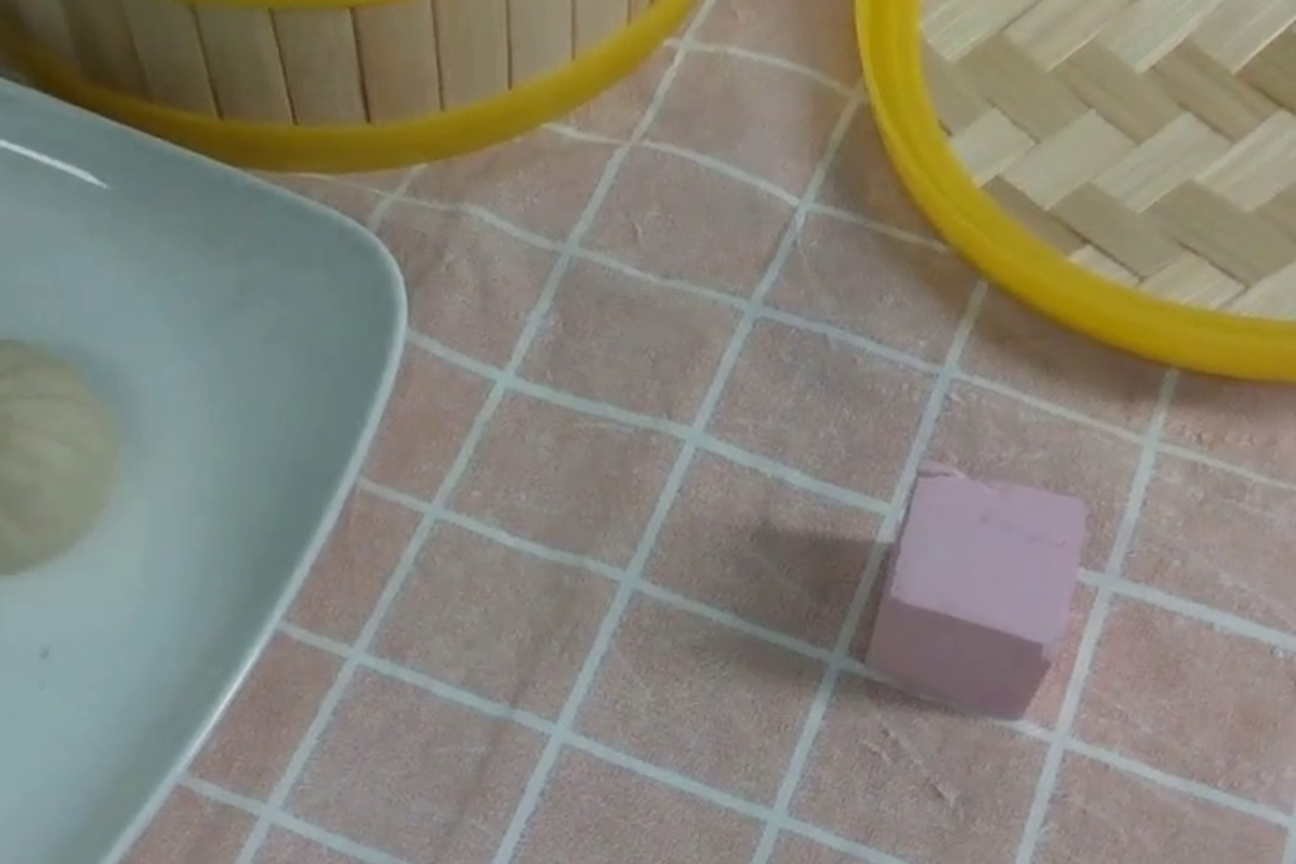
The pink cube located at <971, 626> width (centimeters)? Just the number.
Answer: 3.5
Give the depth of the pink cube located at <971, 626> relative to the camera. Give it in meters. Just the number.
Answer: 0.318
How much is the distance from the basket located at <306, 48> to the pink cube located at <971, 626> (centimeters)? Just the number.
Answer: 20.5
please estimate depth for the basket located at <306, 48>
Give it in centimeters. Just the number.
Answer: 38.8
